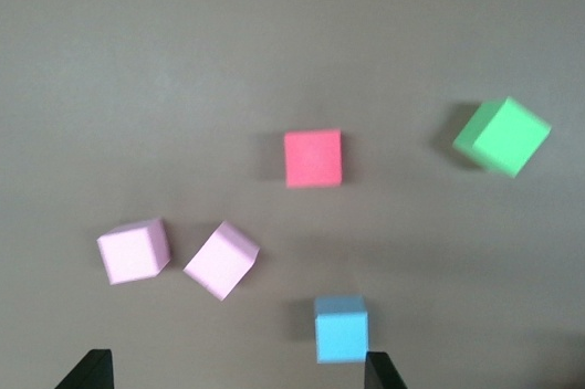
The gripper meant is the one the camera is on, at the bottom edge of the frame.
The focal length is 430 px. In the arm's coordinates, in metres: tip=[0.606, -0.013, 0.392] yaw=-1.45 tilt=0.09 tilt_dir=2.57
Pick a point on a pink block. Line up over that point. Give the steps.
Pink block: at (226, 256)
Going straight down, the gripper lands at: (275, 214)
Offset right in the image ~ -0.056 m
Offset up in the image ~ -0.041 m
Image right, in the arm's axes = (cos(yaw), sin(yaw)) = (cos(-1.45), sin(-1.45)) = (0.121, -0.993)
Image up, in the arm's axes = (-sin(yaw), cos(yaw)) = (0.993, 0.121)
Move = offset right * image right + offset up * image up = -0.056 * (0.121, -0.993) + (-0.041) * (0.993, 0.121) = (-0.047, 0.051) m
New position = tip + move = (0.606, -0.013) + (-0.047, 0.051) = (0.559, 0.038) m
Distance to move = sqrt((-0.047)**2 + 0.051**2) = 0.069 m
Lined up before the move (within 0.02 m)? 0.069 >= 0.02, so no
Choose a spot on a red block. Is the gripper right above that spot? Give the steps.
Red block: at (312, 151)
Going straight down, the gripper lands at: (275, 214)
Offset right in the image ~ 0.045 m
Offset up in the image ~ 0.081 m
Image right, in the arm's axes = (cos(yaw), sin(yaw)) = (cos(-1.45), sin(-1.45)) = (0.121, -0.993)
Image up, in the arm's axes = (-sin(yaw), cos(yaw)) = (0.993, 0.121)
Move = offset right * image right + offset up * image up = 0.045 * (0.121, -0.993) + 0.081 * (0.993, 0.121) = (0.086, -0.035) m
New position = tip + move = (0.606, -0.013) + (0.086, -0.035) = (0.692, -0.048) m
Distance to move = sqrt(0.086**2 + (-0.035)**2) = 0.093 m
Lined up (within 0.02 m)? 0.093 >= 0.02, so no
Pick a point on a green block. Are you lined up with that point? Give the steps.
Green block: at (503, 133)
Going straight down, the gripper lands at: (275, 214)
Offset right in the image ~ 0.253 m
Offset up in the image ~ 0.098 m
Image right, in the arm's axes = (cos(yaw), sin(yaw)) = (cos(-1.45), sin(-1.45)) = (0.121, -0.993)
Image up, in the arm's axes = (-sin(yaw), cos(yaw)) = (0.993, 0.121)
Move = offset right * image right + offset up * image up = 0.253 * (0.121, -0.993) + 0.098 * (0.993, 0.121) = (0.128, -0.239) m
New position = tip + move = (0.606, -0.013) + (0.128, -0.239) = (0.734, -0.252) m
Distance to move = sqrt(0.128**2 + (-0.239)**2) = 0.271 m
Lined up (within 0.02 m)? 0.271 >= 0.02, so no
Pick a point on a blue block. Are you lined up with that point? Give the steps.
Blue block: at (342, 315)
Going straight down, the gripper lands at: (275, 214)
Offset right in the image ~ 0.081 m
Offset up in the image ~ -0.115 m
Image right, in the arm's axes = (cos(yaw), sin(yaw)) = (cos(-1.45), sin(-1.45)) = (0.121, -0.993)
Image up, in the arm's axes = (-sin(yaw), cos(yaw)) = (0.993, 0.121)
Move = offset right * image right + offset up * image up = 0.081 * (0.121, -0.993) + (-0.115) * (0.993, 0.121) = (-0.104, -0.094) m
New position = tip + move = (0.606, -0.013) + (-0.104, -0.094) = (0.502, -0.107) m
Distance to move = sqrt((-0.104)**2 + (-0.094)**2) = 0.140 m
Lined up (within 0.02 m)? 0.140 >= 0.02, so no
